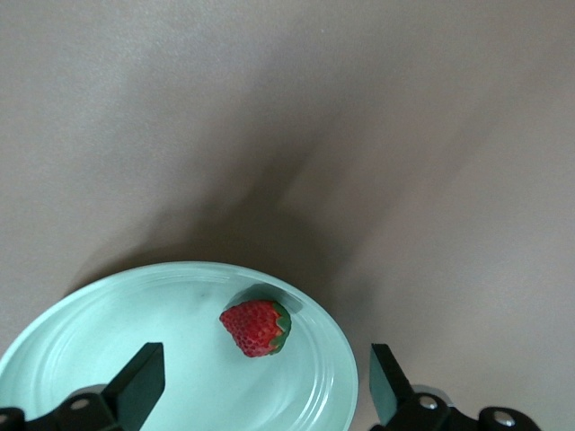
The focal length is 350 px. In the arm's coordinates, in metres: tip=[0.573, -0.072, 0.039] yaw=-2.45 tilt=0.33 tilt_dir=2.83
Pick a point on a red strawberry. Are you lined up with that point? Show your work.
Red strawberry: at (258, 323)
Where the gripper would land: (264, 328)
Gap right in the picture ≈ -0.003 m
Gap up in the picture ≈ 0.001 m
Picture right, in the arm's axes = (cos(yaw), sin(yaw)) = (cos(-2.45), sin(-2.45)) = (-0.770, -0.638)
Picture up, in the arm's axes = (-sin(yaw), cos(yaw)) = (0.638, -0.770)
Move = gap right × picture right + gap up × picture up = -0.003 × (-0.770, -0.638) + 0.001 × (0.638, -0.770) = (0.003, 0.001) m
Goal = tip + move = (0.573, -0.072) + (0.003, 0.001) = (0.576, -0.071) m
Distance to move = √(0.003² + 0.001²) = 0.003 m
Lined up (within 0.02 m)? 0.003 < 0.02, so yes
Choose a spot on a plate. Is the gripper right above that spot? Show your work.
Plate: at (75, 347)
Where the gripper would land: (264, 328)
Gap right in the picture ≈ -0.102 m
Gap up in the picture ≈ -0.015 m
Picture right, in the arm's axes = (cos(yaw), sin(yaw)) = (cos(-2.45), sin(-2.45)) = (-0.770, -0.638)
Picture up, in the arm's axes = (-sin(yaw), cos(yaw)) = (0.638, -0.770)
Move = gap right × picture right + gap up × picture up = -0.102 × (-0.770, -0.638) + (-0.015) × (0.638, -0.770) = (0.069, 0.077) m
Goal = tip + move = (0.573, -0.072) + (0.069, 0.077) = (0.642, 0.005) m
Distance to move = √(0.069² + 0.077²) = 0.103 m
Lined up (within 0.02 m)? 0.103 ≥ 0.02, so no
